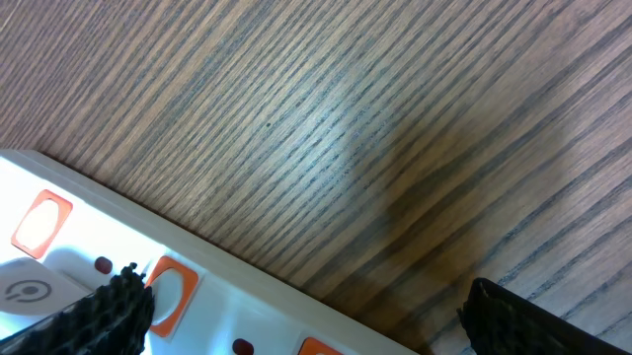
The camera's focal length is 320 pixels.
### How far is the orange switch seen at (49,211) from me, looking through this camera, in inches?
4.4in

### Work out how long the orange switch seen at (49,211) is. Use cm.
2.2cm

